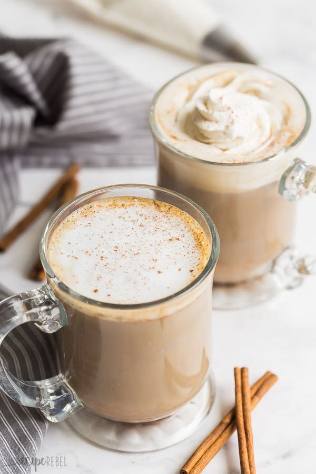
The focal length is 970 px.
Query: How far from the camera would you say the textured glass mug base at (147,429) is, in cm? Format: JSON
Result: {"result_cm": 45.3}
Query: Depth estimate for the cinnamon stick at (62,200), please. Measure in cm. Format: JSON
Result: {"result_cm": 57.2}
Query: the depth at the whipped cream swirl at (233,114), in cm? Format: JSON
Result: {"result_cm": 47.2}
